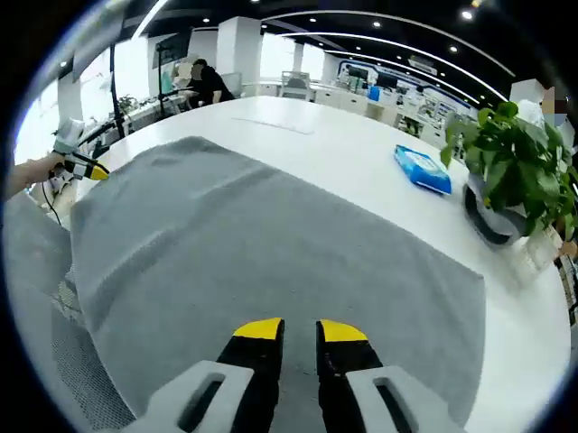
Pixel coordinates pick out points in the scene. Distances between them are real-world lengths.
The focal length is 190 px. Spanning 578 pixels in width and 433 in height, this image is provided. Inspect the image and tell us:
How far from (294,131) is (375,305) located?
1.547 ft

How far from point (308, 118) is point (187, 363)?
2.395 ft

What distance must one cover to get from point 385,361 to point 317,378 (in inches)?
2.26

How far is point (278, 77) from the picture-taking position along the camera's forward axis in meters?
3.713

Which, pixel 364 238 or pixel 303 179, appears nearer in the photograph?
pixel 364 238

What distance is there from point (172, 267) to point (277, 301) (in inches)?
4.28

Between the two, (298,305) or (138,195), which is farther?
(138,195)

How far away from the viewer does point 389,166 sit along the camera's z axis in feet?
1.252

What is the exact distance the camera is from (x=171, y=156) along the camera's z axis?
0.324m

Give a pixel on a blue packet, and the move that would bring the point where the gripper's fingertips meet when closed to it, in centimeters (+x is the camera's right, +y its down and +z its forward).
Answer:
(421, 169), offset (24.9, -17.9, 19.4)

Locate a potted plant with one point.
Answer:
(509, 171)

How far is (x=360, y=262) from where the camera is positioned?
0.607ft

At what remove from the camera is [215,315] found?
132 mm

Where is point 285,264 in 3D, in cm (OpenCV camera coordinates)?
(-1.0, 3.4, 17.5)

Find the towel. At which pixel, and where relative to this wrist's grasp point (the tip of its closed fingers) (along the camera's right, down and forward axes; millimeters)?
(271,244), offset (-36, -39, 62)

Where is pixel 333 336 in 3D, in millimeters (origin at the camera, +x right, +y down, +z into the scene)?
(19, 54, 83)

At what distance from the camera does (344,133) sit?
521 millimetres

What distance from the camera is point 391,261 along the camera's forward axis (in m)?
0.190

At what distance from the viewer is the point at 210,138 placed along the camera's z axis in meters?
0.403

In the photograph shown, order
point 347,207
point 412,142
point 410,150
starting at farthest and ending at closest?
point 412,142 → point 410,150 → point 347,207
